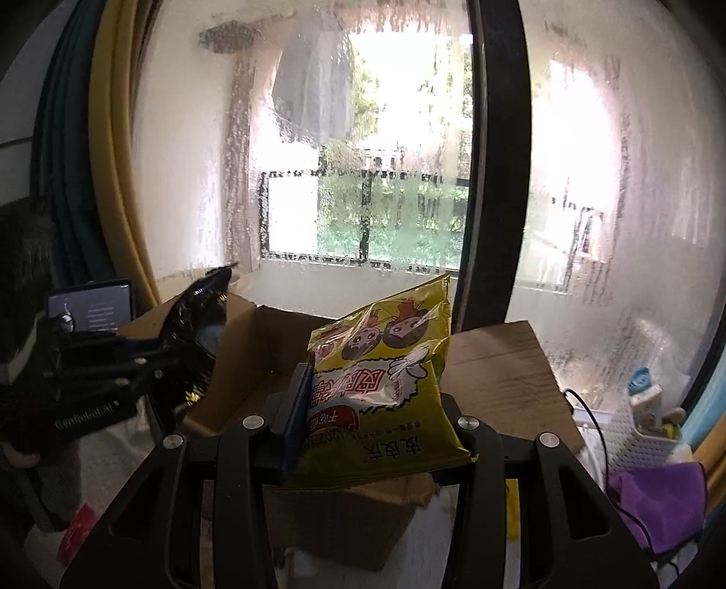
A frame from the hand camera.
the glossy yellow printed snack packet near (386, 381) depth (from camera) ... 8.3 centimeters
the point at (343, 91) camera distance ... 34.2 centimeters
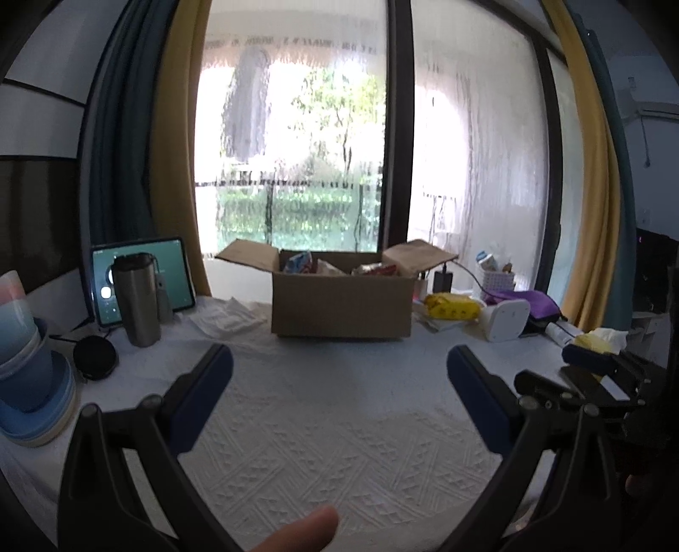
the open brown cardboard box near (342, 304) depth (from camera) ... 45.7 centimeters
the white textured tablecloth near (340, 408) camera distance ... 31.6 centimeters
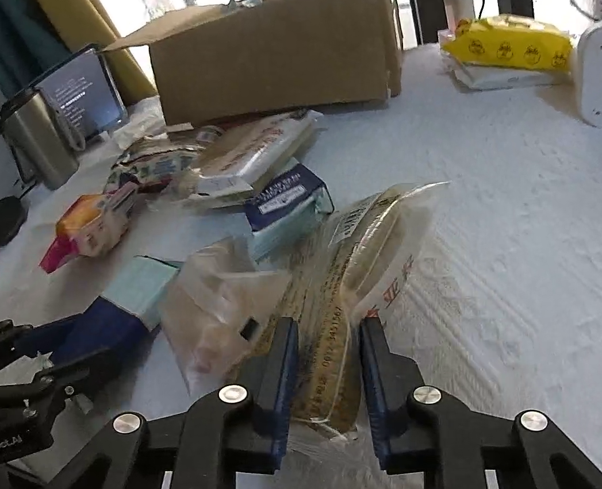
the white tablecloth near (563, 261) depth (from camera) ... 15.6 centimeters
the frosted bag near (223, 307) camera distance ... 16.3 centimeters
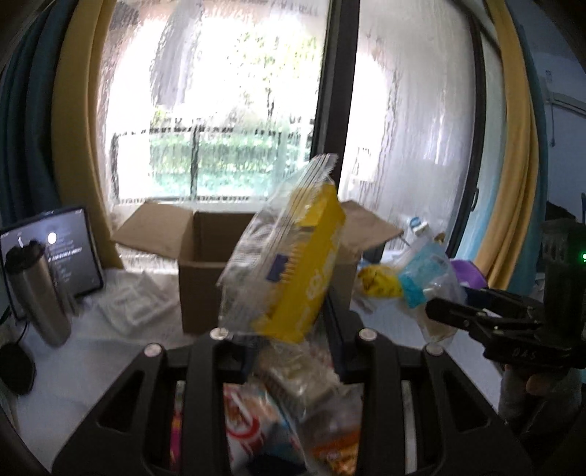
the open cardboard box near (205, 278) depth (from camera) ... 27.2 centimeters
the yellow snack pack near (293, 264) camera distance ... 7.9 centimeters
